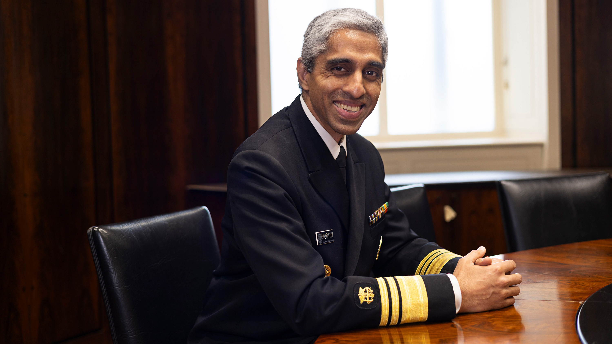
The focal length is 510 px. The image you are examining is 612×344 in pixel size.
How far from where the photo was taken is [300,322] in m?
1.00

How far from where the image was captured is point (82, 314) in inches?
109

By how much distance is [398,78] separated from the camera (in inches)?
161

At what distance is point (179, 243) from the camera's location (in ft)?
4.52

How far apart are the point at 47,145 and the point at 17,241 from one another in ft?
1.63

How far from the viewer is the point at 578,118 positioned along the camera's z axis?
12.0 feet

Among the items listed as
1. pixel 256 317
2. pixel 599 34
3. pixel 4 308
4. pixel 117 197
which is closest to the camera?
pixel 256 317

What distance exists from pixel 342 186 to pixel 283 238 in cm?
28

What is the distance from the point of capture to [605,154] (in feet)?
12.2

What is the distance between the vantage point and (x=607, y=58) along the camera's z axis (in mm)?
3625

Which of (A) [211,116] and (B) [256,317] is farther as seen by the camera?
(A) [211,116]

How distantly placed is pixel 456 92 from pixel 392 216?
289 cm

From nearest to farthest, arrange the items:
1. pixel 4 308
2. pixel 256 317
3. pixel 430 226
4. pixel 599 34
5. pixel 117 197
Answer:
pixel 256 317
pixel 430 226
pixel 4 308
pixel 117 197
pixel 599 34

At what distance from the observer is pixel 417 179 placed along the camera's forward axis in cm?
308

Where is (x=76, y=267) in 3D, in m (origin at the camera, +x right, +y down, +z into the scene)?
(-1.23, 0.51, 2.74)

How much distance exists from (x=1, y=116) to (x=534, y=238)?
2422mm

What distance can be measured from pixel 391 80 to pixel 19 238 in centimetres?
284

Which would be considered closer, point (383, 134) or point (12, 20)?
point (12, 20)

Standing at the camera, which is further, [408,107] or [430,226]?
[408,107]

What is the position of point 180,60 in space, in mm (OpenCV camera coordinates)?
(-794, -708, 3227)

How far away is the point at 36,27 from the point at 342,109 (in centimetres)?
202

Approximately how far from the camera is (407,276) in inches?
41.1

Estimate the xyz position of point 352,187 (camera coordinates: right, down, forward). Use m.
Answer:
(0.12, 0.04, 1.30)
